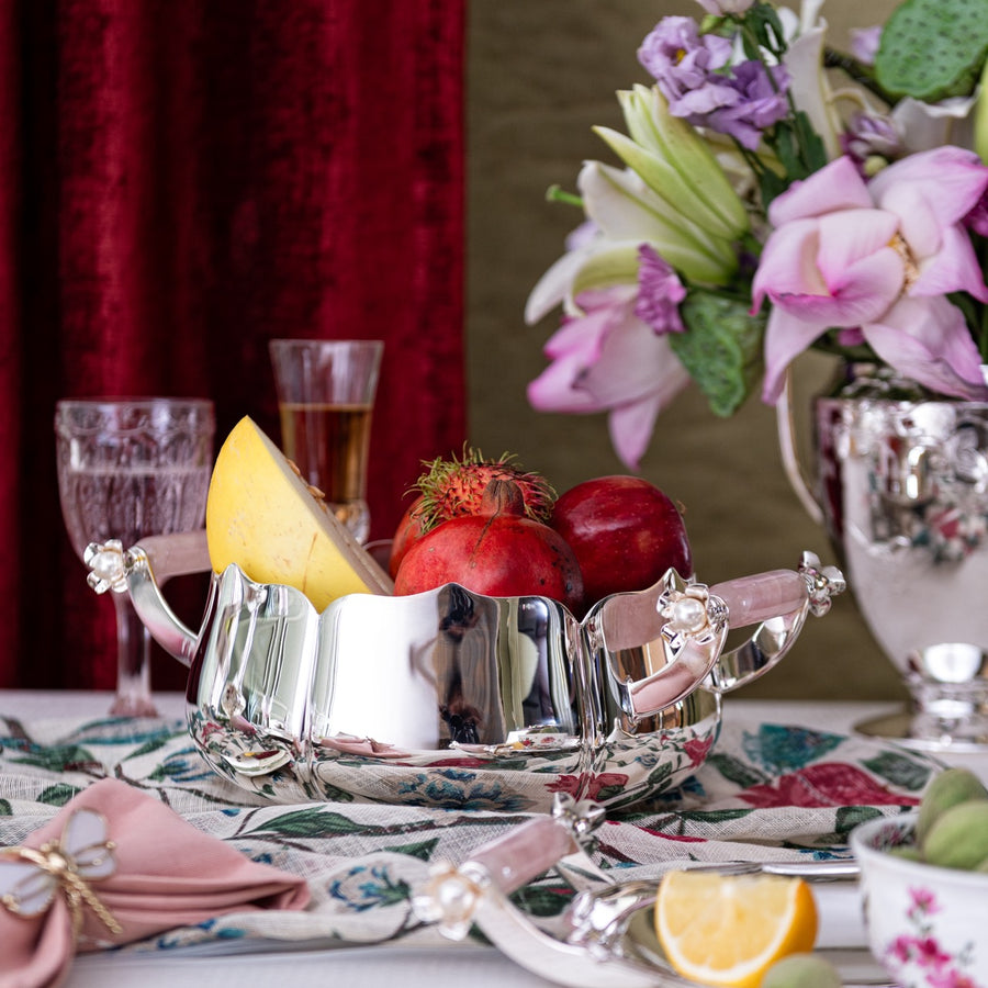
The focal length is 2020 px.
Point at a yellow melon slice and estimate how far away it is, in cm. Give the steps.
Position in the image: (281, 525)
Edges: (217, 463), (389, 593)
Size in pixels = √((389 - 217)² + (593 - 463)²) = 216 px
Real size ≈ 9.8 cm
Distance from the camera = focal length × real size / size in pixels = 2020 × 9.8 / 216 = 91.6 cm
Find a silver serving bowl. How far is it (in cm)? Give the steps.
Position in the image: (461, 681)
Edges: (93, 582), (758, 675)
Size in pixels = √((758 - 93)² + (675 - 582)²) = 671 px
Real size ≈ 28.9 cm
Distance from the camera = focal length × real size / size in pixels = 2020 × 28.9 / 671 = 87.0 cm
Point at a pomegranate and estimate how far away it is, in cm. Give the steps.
Position in the image: (493, 553)
Edges: (405, 553), (574, 558)
Size in pixels = √((574 - 405)² + (558 - 553)²) = 169 px
Real size ≈ 7.4 cm
Distance from the camera = focal length × real size / size in pixels = 2020 × 7.4 / 169 = 88.4 cm
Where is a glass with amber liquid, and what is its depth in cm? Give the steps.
Position in the image: (329, 418)
Edges: (316, 339), (360, 541)
Size in pixels = √((360 - 316)² + (541 - 339)²) = 207 px
Real size ≈ 12.4 cm
Distance from the camera = focal length × real size / size in pixels = 2020 × 12.4 / 207 = 121.0 cm
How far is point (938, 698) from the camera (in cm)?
118.7
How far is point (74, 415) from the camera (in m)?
1.187
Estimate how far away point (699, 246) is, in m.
1.208
